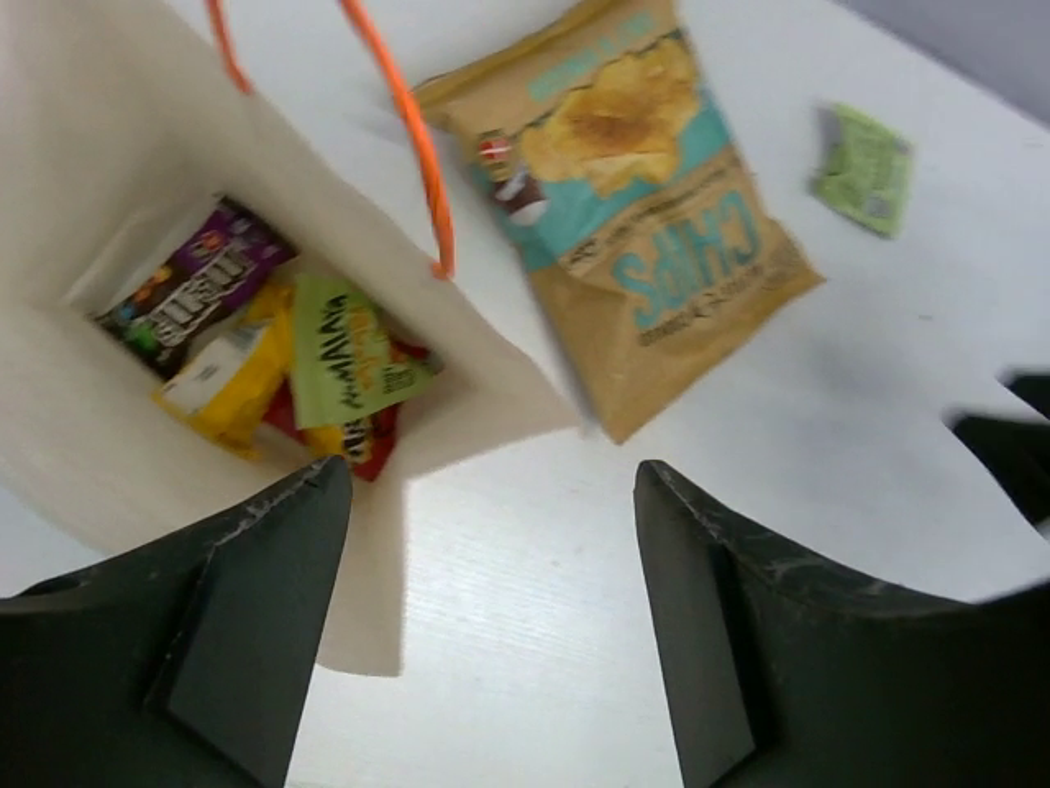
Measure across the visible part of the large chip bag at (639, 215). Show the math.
True size ≈ 25.7 cm
Edge pixels: (535, 32), (721, 360)
Size in the image = sqrt((721 - 535)^2 + (360 - 32)^2) = 377 px
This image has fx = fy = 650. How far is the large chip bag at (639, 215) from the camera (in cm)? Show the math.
Distance = focal length * true size / size in the image = 650 * 25.7 / 377 = 44.3 cm
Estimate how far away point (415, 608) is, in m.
0.454
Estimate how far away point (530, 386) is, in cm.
20.2
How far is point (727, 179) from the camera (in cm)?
42.4
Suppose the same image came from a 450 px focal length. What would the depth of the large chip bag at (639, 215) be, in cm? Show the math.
Distance = focal length * true size / size in the image = 450 * 25.7 / 377 = 30.7 cm
